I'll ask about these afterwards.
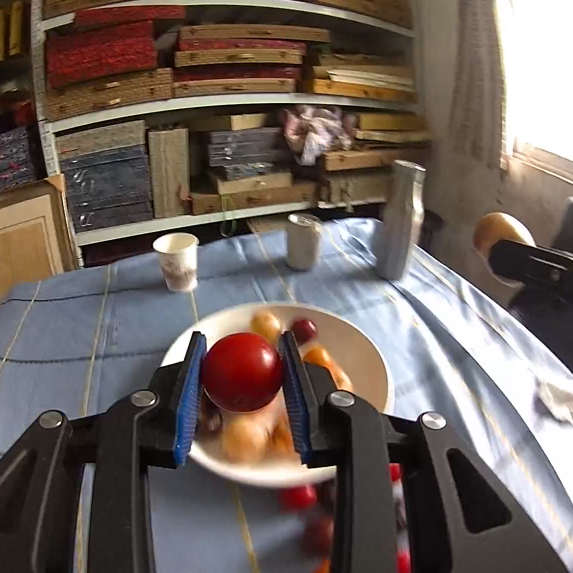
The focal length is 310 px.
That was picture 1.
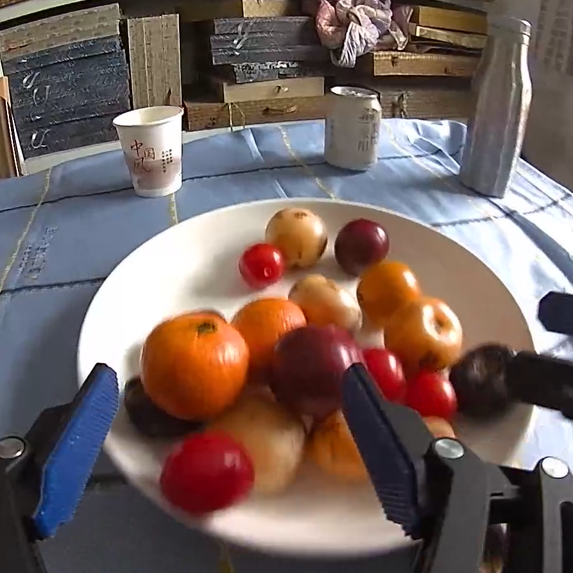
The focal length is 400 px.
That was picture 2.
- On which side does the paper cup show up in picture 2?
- left
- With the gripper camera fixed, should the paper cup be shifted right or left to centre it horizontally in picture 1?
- right
